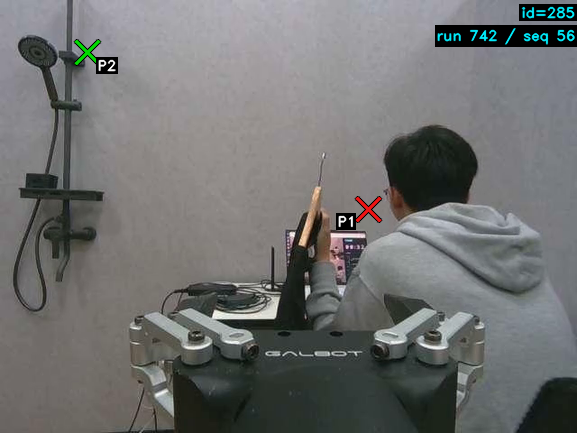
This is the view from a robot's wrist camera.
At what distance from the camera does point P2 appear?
around 1.48m
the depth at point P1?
around 1.67m
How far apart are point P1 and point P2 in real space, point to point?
around 1.40m
